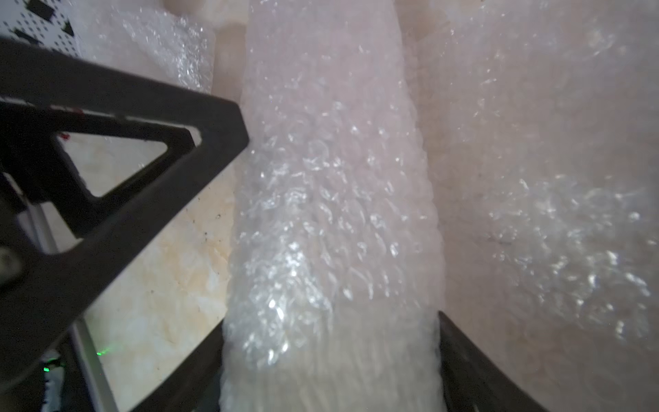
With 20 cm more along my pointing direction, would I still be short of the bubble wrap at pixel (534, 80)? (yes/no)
No.
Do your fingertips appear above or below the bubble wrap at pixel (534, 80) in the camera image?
Below.
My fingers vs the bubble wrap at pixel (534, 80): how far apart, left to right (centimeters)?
10.7 cm right.
